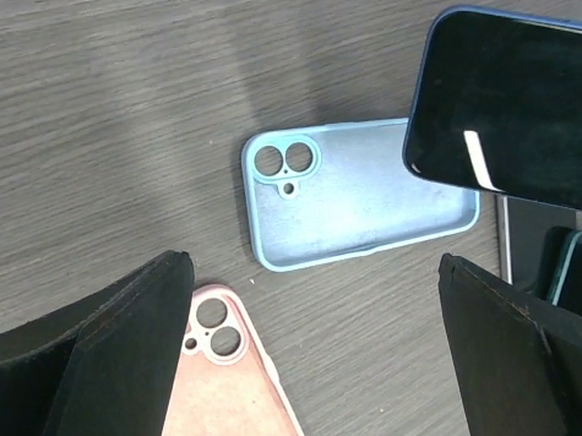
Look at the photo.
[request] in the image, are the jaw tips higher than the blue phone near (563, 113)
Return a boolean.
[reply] False
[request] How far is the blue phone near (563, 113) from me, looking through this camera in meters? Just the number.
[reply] 0.180
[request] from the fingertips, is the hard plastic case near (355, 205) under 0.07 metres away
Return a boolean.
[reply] False
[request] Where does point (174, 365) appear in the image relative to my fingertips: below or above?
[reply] Below
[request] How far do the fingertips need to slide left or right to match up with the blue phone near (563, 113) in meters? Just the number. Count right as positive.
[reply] 0.093
